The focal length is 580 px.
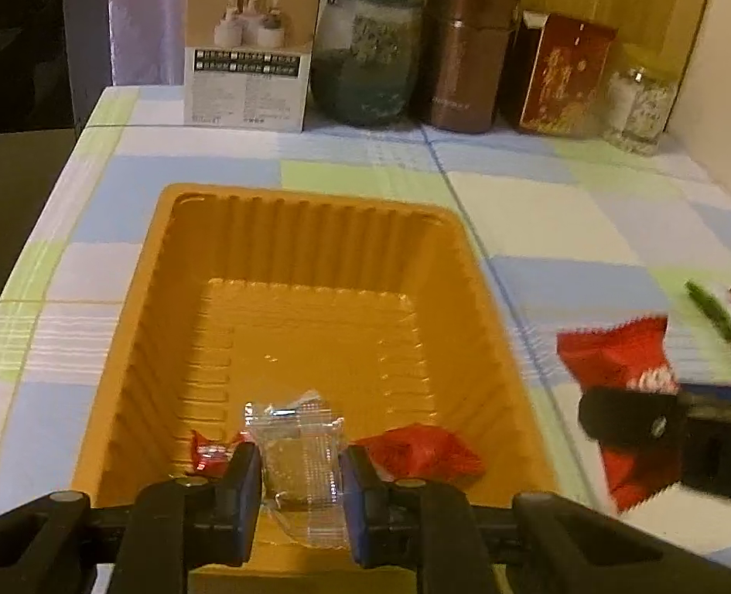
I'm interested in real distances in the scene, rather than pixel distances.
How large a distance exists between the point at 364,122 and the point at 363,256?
0.286 metres

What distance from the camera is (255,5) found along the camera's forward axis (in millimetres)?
518

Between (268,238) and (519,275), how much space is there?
0.719 ft

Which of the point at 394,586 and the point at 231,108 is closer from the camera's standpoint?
the point at 394,586

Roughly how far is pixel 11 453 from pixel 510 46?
2.180 ft

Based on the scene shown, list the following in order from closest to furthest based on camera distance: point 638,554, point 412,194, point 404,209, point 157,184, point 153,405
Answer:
point 638,554
point 153,405
point 404,209
point 157,184
point 412,194

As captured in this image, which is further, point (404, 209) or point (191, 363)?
point (404, 209)

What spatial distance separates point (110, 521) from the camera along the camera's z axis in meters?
0.087

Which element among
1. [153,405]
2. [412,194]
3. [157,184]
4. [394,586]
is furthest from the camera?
[412,194]

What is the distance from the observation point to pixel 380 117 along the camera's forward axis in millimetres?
648

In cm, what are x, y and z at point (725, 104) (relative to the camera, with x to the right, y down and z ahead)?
(55.0, -28.9, 71.5)

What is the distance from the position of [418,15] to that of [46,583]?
652 millimetres

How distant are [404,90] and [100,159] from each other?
34.7 cm

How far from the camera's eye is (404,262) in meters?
0.428

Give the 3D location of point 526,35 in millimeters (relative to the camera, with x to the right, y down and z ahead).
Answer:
(206, -324, 649)

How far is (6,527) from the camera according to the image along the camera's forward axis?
0.241 ft

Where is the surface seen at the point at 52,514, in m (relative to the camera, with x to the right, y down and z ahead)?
(-0.051, 0.036, 0.080)

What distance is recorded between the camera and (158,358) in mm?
304

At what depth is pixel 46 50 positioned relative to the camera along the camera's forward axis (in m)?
0.669

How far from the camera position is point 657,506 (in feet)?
1.059

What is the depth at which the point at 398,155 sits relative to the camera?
0.623 meters

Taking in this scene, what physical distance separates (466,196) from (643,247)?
7.76 inches

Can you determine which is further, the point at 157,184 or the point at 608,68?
the point at 608,68
